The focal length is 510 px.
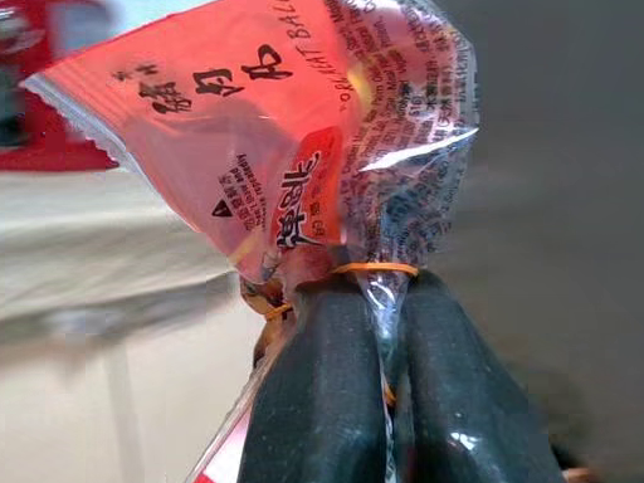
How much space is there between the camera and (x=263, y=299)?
10.9cm

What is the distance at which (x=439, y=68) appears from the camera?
0.10 metres

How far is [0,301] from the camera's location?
490 mm

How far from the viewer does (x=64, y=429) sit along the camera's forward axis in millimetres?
583

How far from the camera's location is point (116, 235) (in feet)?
1.67

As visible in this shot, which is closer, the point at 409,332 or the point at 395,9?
the point at 409,332

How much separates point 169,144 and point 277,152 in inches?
0.84

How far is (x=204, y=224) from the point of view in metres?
0.11

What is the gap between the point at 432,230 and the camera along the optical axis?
3.62 inches

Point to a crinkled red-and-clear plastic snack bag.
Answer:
(288,132)

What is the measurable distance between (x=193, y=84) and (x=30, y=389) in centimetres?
56.9

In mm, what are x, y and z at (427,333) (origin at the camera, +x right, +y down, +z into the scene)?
(15, 13, 70)

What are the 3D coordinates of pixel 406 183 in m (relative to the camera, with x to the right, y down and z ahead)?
(0.015, -0.010, 0.089)

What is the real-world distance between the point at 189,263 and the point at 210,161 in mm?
456

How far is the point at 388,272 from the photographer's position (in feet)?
0.27

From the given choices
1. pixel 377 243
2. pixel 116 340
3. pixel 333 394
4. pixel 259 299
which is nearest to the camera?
pixel 333 394

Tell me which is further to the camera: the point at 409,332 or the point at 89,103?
the point at 89,103

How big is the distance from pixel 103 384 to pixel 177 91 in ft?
1.84
